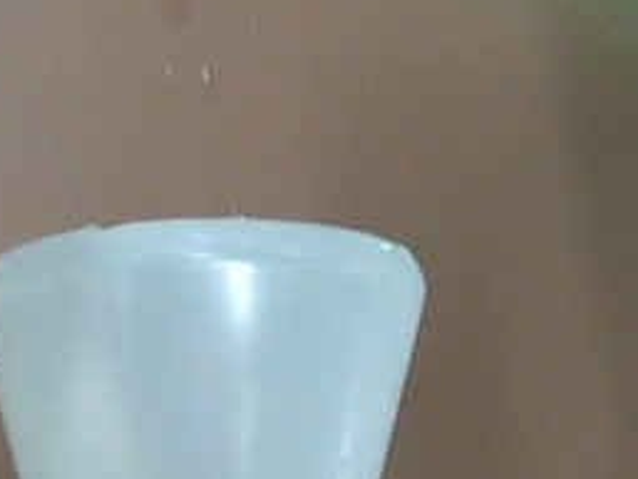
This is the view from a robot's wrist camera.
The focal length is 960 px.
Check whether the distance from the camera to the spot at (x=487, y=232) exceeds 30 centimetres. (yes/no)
yes

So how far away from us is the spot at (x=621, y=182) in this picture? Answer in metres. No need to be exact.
0.58 metres

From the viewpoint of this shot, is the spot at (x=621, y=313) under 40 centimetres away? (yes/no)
no

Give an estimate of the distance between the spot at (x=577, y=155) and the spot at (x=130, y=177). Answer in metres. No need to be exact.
0.28 metres

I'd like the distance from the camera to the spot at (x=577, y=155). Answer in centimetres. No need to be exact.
55 centimetres

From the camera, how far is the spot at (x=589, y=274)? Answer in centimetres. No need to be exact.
56 centimetres

